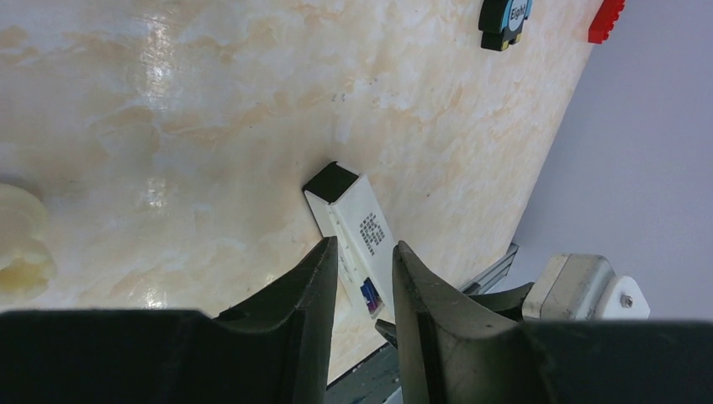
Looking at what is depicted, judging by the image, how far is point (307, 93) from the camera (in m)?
0.182

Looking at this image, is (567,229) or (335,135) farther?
(567,229)

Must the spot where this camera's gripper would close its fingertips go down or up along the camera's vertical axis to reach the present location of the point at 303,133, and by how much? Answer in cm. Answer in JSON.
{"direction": "up", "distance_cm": 5.5}

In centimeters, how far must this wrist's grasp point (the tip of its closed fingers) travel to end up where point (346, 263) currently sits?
9.4

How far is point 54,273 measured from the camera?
9.6cm

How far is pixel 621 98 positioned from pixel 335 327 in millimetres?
634

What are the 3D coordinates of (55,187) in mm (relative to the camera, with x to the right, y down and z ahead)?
(-101, -5, 119)

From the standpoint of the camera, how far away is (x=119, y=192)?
13.4 cm

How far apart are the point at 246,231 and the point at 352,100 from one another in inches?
3.71

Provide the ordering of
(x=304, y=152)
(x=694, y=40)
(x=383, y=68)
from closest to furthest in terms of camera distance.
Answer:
1. (x=304, y=152)
2. (x=383, y=68)
3. (x=694, y=40)

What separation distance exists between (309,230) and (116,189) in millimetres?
113

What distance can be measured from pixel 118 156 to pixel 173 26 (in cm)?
5.0

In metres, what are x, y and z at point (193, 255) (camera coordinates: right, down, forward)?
(-0.079, 0.025, 0.170)

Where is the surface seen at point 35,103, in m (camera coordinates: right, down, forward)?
(-0.097, -0.029, 0.107)

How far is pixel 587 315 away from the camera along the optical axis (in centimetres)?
14.8

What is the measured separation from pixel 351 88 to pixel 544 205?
65.1cm

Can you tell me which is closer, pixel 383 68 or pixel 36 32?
pixel 36 32

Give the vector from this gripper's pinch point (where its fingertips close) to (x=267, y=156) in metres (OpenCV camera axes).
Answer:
(-0.047, -0.042, 0.031)

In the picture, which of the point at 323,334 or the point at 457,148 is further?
the point at 457,148

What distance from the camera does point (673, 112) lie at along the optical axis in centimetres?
58.1

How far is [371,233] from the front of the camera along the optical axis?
0.228 metres

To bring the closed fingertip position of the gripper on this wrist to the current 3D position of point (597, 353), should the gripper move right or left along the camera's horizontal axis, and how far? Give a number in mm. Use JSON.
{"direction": "right", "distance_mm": 20}

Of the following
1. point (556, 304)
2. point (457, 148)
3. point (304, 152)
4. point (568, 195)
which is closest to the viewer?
point (556, 304)

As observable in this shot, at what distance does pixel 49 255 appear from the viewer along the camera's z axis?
0.094 metres

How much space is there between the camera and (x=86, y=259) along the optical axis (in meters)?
0.135

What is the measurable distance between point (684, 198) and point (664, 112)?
0.474 feet

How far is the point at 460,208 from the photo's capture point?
41.8 centimetres
